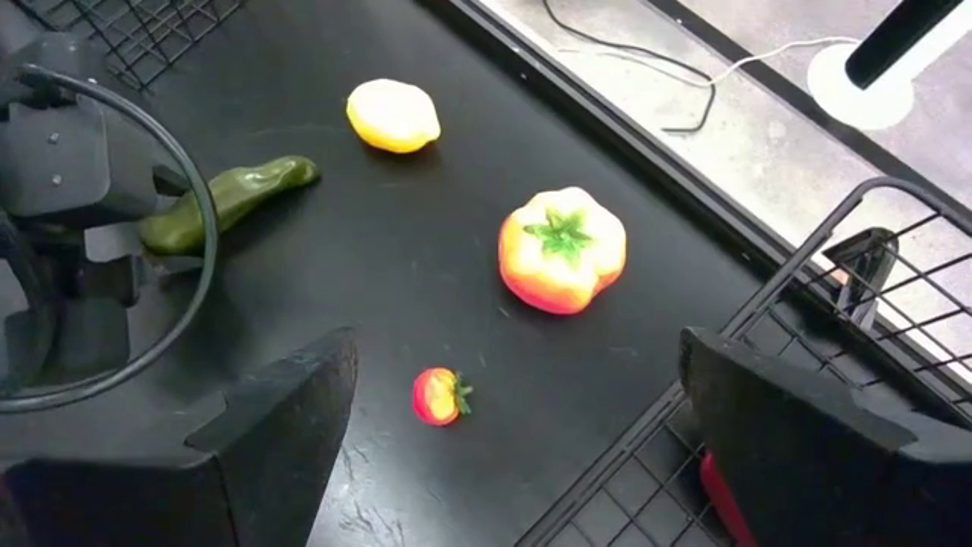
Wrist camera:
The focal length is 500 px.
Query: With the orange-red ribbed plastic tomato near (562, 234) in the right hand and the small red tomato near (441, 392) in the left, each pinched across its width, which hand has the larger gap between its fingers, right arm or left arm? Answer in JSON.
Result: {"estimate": "right arm"}
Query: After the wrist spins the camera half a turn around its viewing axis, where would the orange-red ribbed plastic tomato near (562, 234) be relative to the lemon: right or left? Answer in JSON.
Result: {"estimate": "left"}
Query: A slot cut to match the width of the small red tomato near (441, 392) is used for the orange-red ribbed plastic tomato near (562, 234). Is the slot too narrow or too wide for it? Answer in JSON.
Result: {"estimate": "too narrow"}
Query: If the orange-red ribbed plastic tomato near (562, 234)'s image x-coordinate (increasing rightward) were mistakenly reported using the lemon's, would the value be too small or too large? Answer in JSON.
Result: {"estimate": "too small"}
